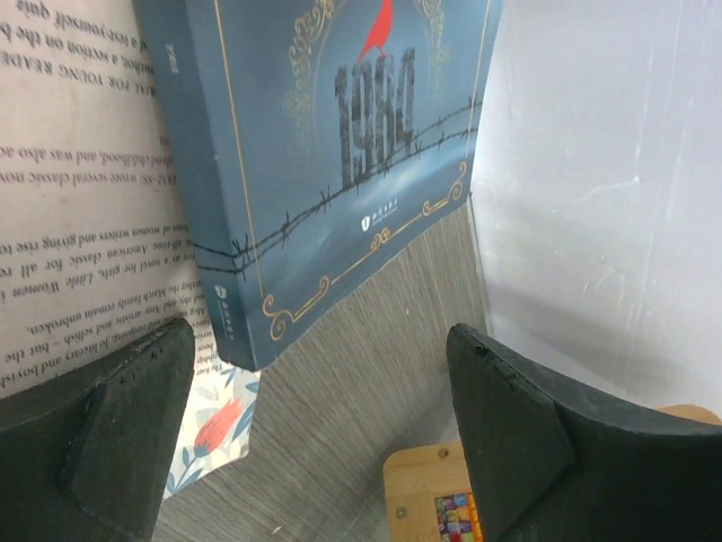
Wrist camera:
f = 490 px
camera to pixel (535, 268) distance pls 354 millimetres
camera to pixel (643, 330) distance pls 331 millimetres
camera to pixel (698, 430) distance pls 68 millimetres
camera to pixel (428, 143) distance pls 197 millimetres
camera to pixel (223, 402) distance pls 161 millimetres
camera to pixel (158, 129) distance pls 107 millimetres
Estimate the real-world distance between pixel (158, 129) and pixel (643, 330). 328 millimetres
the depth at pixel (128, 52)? 97 millimetres
